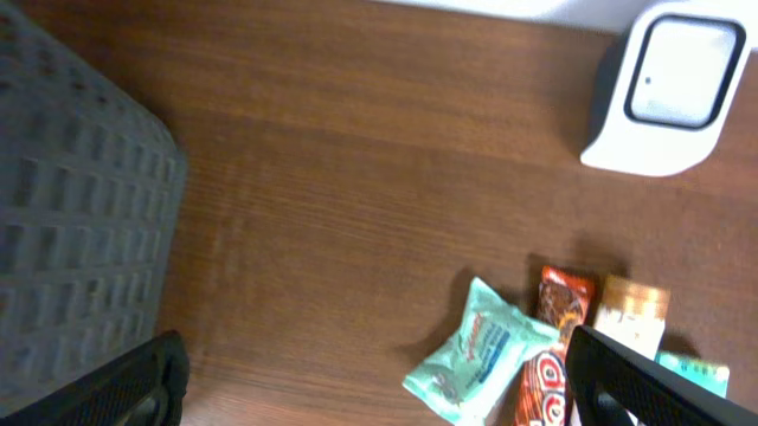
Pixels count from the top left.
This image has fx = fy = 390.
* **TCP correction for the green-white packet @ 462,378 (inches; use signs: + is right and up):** [2.9, -8.4]
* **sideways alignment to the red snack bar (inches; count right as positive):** 6.9
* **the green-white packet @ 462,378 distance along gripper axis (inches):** 6.9
